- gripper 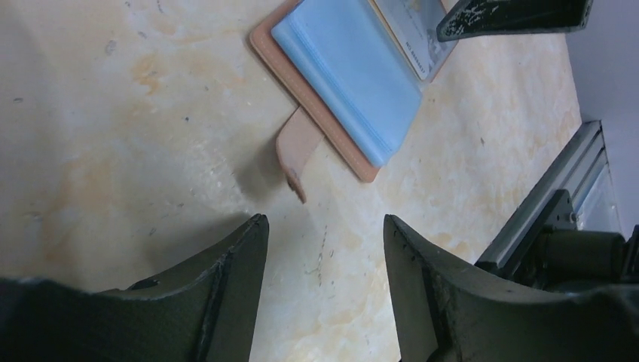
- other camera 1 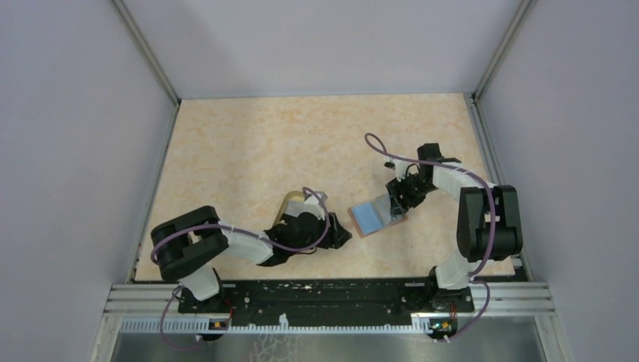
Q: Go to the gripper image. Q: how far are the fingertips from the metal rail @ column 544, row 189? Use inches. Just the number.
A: 13.0
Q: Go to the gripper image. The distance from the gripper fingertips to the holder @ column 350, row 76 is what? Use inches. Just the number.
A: 3.3
